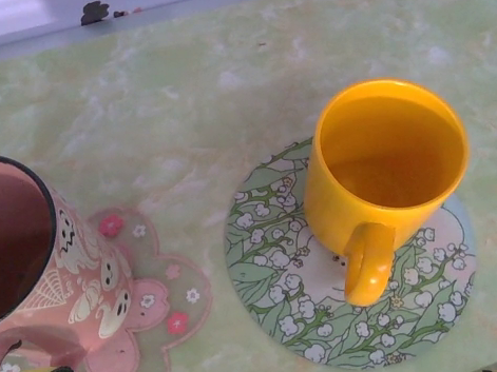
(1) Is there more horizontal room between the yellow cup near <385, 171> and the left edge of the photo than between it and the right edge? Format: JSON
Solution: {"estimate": "yes"}
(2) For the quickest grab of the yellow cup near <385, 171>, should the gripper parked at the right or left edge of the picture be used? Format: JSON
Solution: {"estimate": "right"}
